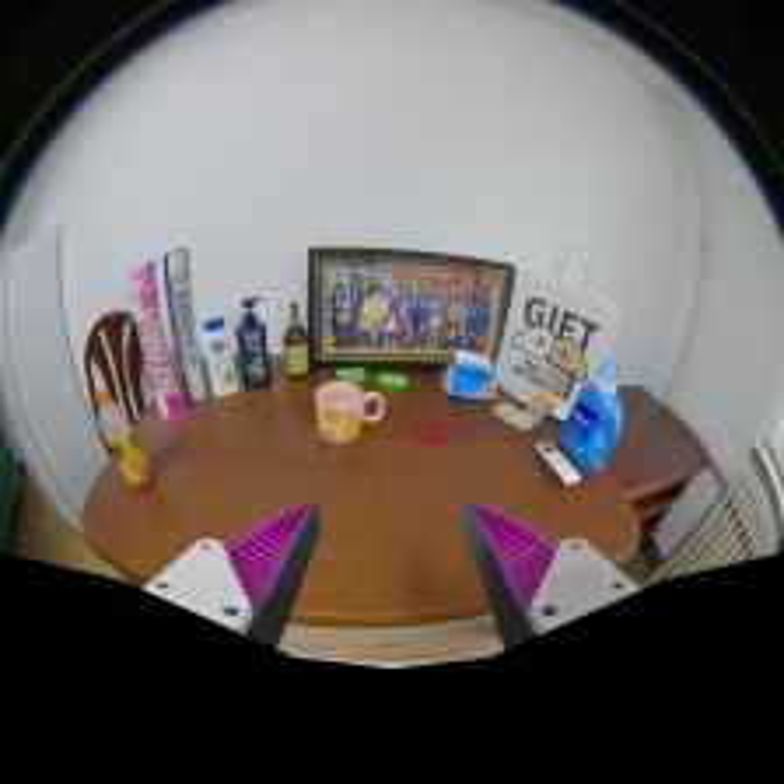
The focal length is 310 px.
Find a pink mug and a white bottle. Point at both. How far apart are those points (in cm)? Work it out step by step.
Pink mug: at (341, 407), depth ~ 58.1 cm
White bottle: at (222, 369), depth ~ 69.2 cm
Difference in the image plane ~ 34.7 cm
Depth difference = 69.2 - 58.1 = 11.1 cm
Straight-line distance = sqrt(difference in the image plane**2 + depth difference**2) = sqrt(34.7**2 + 11.1**2) = 36.4 cm
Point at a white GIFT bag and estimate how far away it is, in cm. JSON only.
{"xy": [558, 337], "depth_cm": 69.9}
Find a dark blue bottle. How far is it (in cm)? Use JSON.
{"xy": [250, 337], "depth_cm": 69.7}
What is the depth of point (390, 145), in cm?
67.2
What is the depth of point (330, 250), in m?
0.767
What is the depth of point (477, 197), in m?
0.778
